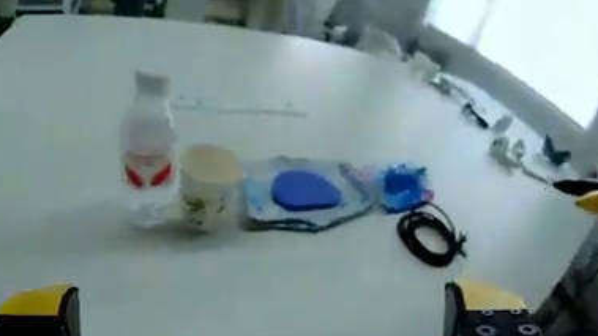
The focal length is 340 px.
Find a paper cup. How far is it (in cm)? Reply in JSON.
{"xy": [209, 168], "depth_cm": 35.5}
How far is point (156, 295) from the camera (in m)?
0.291
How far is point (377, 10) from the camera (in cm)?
228.4
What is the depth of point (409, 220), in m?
0.472
